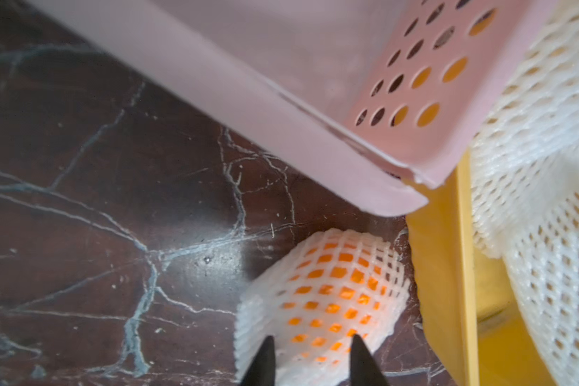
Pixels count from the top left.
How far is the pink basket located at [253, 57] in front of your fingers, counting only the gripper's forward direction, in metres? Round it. Roughly 0.07 metres ahead of the tips.
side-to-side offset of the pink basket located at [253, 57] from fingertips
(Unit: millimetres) About 29 millimetres left, I think.
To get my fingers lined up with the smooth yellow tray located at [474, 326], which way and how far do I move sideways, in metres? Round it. That's 0.08 metres right.
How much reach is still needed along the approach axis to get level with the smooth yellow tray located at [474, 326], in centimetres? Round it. Roughly 2 centimetres.
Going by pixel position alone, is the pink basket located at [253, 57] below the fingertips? No.
